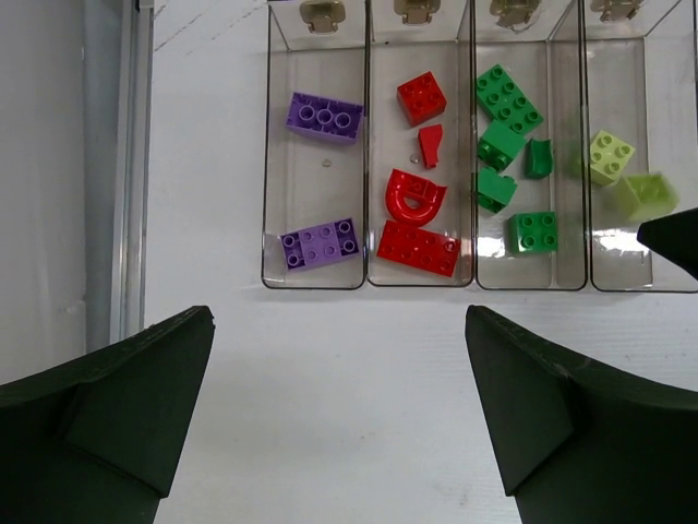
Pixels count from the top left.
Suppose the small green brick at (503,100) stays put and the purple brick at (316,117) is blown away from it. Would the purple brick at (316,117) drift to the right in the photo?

no

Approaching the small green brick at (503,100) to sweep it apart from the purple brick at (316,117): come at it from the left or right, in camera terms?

left

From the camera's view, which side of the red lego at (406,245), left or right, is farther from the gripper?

right

